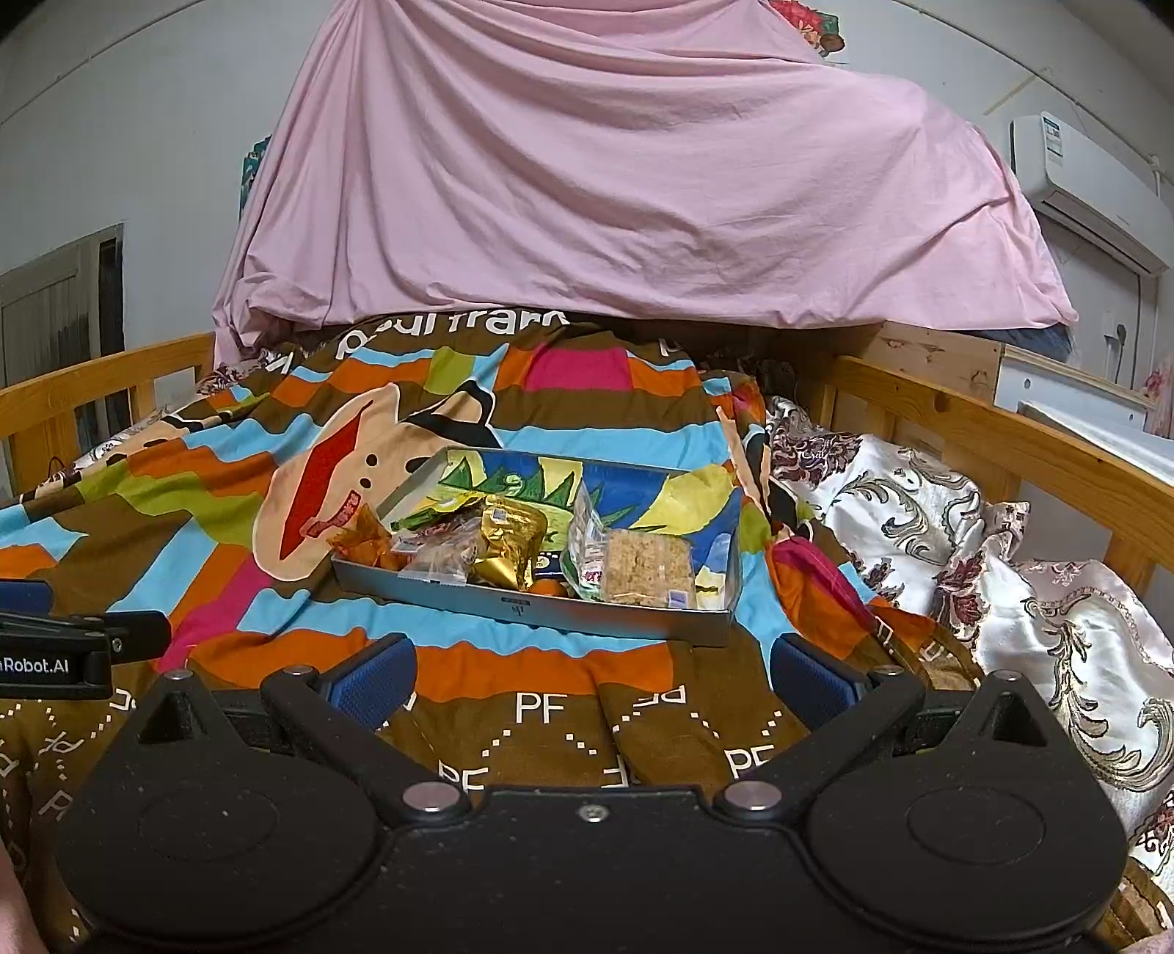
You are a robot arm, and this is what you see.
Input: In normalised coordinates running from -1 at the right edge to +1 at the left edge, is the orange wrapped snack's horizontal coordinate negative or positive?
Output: positive
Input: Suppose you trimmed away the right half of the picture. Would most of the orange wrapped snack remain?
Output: yes
